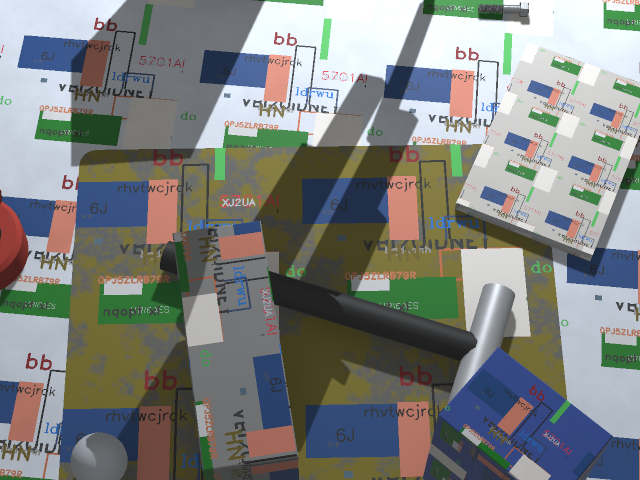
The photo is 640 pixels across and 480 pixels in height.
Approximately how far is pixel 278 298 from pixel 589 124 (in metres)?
0.315

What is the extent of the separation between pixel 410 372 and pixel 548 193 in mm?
197

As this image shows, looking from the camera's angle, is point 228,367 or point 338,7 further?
point 338,7

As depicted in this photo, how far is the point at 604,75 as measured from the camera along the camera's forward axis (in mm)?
1210

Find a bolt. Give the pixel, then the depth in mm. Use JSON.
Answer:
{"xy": [506, 9], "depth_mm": 1245}

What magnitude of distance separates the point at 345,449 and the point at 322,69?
1.154ft

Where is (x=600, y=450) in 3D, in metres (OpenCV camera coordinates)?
(0.181, 0.136, 0.889)

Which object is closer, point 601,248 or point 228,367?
point 228,367

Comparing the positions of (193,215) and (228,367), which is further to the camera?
(193,215)

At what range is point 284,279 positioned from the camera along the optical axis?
111.0 centimetres

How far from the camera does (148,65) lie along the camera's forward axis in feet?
4.031

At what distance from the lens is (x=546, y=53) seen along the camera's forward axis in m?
1.220

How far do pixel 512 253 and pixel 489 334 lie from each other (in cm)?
9.2

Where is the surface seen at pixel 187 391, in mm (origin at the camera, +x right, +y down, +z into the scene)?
(-105, 121, 1094)

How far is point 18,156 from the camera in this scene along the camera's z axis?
3.896 feet

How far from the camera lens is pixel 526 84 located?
120.6 cm

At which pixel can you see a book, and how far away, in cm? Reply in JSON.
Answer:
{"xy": [555, 152], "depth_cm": 117.6}

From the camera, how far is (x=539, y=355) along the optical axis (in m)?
1.108

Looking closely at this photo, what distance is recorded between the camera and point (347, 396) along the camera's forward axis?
3.583ft
